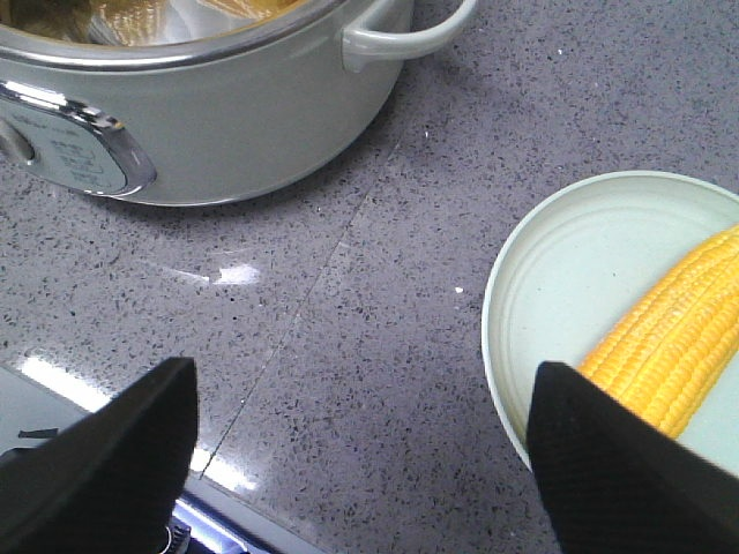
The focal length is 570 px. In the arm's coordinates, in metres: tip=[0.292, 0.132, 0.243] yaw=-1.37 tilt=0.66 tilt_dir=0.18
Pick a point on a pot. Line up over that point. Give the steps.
Pot: at (222, 118)
Where the gripper would land: (352, 418)
Error right in the picture: about -0.057 m
Error up in the picture: about 0.113 m
Picture right, in the arm's axes = (cos(yaw), sin(yaw)) = (cos(-1.37), sin(-1.37)) = (0.199, -0.980)
Picture up, in the arm's axes = (-sin(yaw), cos(yaw)) = (0.980, 0.199)
Move = error right * picture right + error up * picture up = -0.057 * (0.199, -0.980) + 0.113 * (0.980, 0.199) = (0.099, 0.078) m
Target = tip + move = (0.292, 0.132) + (0.099, 0.078) = (0.391, 0.210) m
Length of the move = sqrt(0.099^2 + 0.078^2) = 0.126 m
Lined up to begin with (within 0.02 m)? 0.126 >= 0.02, so no
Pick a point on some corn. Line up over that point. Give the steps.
Corn: at (663, 357)
Where the gripper would land: (352, 418)
Error right in the picture: about 0.144 m
Error up in the picture: about 0.029 m
Picture right, in the arm's axes = (cos(yaw), sin(yaw)) = (cos(-1.37), sin(-1.37)) = (0.199, -0.980)
Picture up, in the arm's axes = (-sin(yaw), cos(yaw)) = (0.980, 0.199)
Move = error right * picture right + error up * picture up = 0.144 * (0.199, -0.980) + 0.029 * (0.980, 0.199) = (0.057, -0.135) m
Target = tip + move = (0.292, 0.132) + (0.057, -0.135) = (0.349, -0.003) m
Length of the move = sqrt(0.057^2 + (-0.135)^2) = 0.147 m
Lined up to begin with (within 0.02 m)? 0.147 >= 0.02, so no
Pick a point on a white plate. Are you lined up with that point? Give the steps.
White plate: at (591, 248)
Where the gripper would land: (352, 418)
Error right in the picture: about 0.133 m
Error up in the picture: about 0.094 m
Picture right, in the arm's axes = (cos(yaw), sin(yaw)) = (cos(-1.37), sin(-1.37)) = (0.199, -0.980)
Picture up, in the arm's axes = (-sin(yaw), cos(yaw)) = (0.980, 0.199)
Move = error right * picture right + error up * picture up = 0.133 * (0.199, -0.980) + 0.094 * (0.980, 0.199) = (0.119, -0.112) m
Target = tip + move = (0.292, 0.132) + (0.119, -0.112) = (0.411, 0.020) m
Length of the move = sqrt(0.119^2 + (-0.112)^2) = 0.163 m
Lined up (within 0.02 m)? 0.163 >= 0.02, so no
